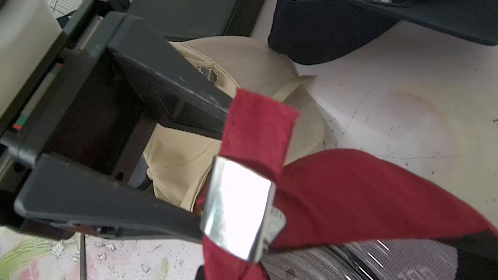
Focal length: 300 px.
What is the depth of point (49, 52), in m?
0.131
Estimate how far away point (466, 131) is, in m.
0.265
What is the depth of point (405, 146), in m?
0.285
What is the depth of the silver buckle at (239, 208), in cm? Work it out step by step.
Real size ~ 2.0 cm
Opposite edges: (219, 246), (259, 174)
Size in the image = sqrt((259 - 219)**2 + (246 - 174)**2) = 82 px
Depth = focal length * real size / size in the image = 300 * 2.0 / 82 = 7.3 cm
